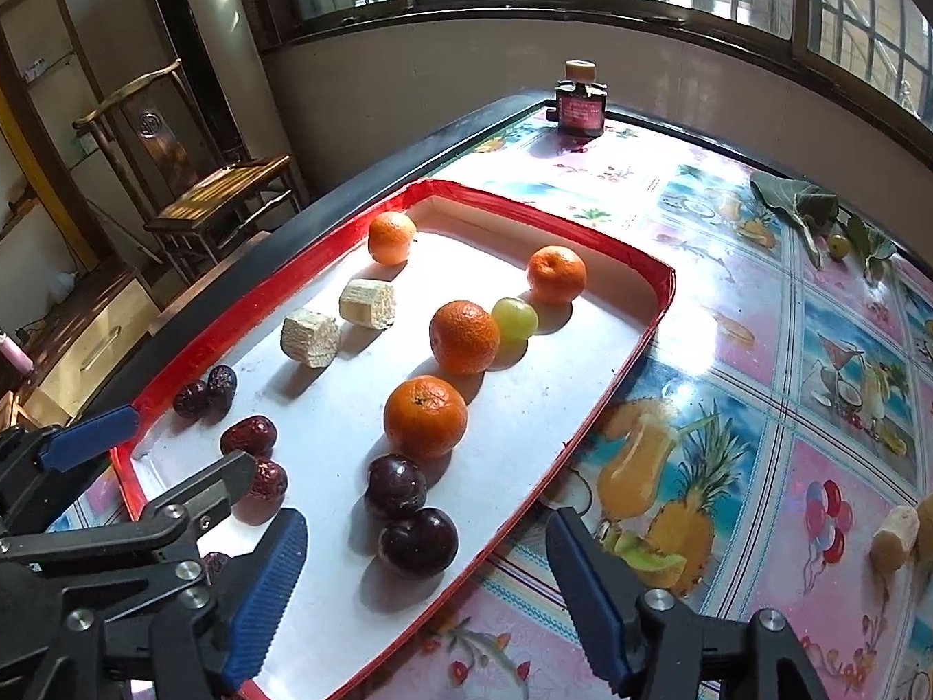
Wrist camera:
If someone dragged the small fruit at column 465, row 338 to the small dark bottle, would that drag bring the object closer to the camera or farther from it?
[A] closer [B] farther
[B]
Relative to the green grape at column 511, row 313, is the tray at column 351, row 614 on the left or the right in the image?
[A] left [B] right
[A]
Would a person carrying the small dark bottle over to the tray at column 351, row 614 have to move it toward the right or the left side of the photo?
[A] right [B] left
[B]
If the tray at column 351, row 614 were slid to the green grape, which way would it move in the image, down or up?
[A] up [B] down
[A]
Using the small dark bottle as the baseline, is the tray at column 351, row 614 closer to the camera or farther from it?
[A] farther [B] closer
[B]
